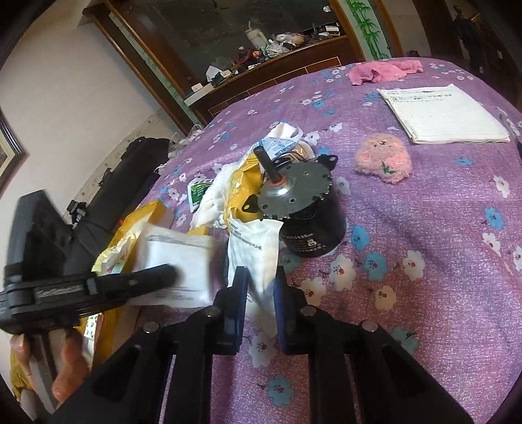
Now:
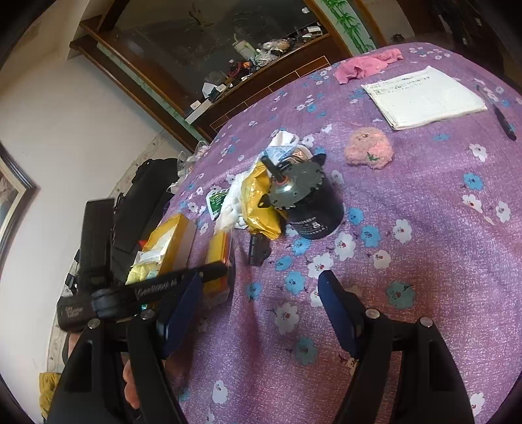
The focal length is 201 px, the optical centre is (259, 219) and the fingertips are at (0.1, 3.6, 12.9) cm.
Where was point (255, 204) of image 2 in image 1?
[238, 205]
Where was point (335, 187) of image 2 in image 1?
[339, 196]
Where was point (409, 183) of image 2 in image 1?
[431, 209]
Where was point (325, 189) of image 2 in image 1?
[330, 200]
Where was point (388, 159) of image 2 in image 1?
[405, 175]
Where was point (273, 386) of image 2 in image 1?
[240, 421]
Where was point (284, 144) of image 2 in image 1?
[284, 137]
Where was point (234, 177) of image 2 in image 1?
[221, 167]
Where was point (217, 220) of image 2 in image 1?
[195, 214]
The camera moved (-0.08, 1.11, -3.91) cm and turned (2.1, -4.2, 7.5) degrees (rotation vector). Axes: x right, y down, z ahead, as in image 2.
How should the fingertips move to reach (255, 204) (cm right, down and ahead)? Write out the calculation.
Match in image 1: (238, 205)
Lens distortion: small
With the camera's turn undone = (238, 205) rotated by (-2.1, 4.2, -7.5) degrees = (252, 214)
Parallax in y = 214 - 204 = 10 px
Pixels from centre = 214 - 219 = -5 px
Depth = (focal length · move down - pixels from centre · move ahead) / parallax = (201 · 1.11 - (-5) · (-3.91)) / 10 = (223.11 - 19.55) / 10 = 203.56 / 10 = 20.4 cm
Right of the camera = (x - centre x) · depth / focal length = (255 - 259) · 20.4 / 201 = -0.4 cm
Down from the camera = (y - centre y) · depth / focal length = (204 - 219) · 20.4 / 201 = -1.5 cm
Offset = (right, down, depth) - fingertips = (-0.4, -1.5, 20.4) - (0.1, 3.6, 12.9) = (-0.5, -5.1, 7.5) cm
Between the fingers? no
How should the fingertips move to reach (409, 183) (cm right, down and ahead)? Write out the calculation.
Match in image 1: (431, 209)
Lens distortion: too large to triangulate
Depth by eye ≈ 15.0 cm
Right of the camera ≈ 14.3 cm
Down from the camera ≈ -3.4 cm
Offset = (right, down, depth) - fingertips = (14.3, -3.4, 15.0) - (0.1, 3.6, 12.9) = (14.2, -7.0, 2.1) cm
Between the fingers? no
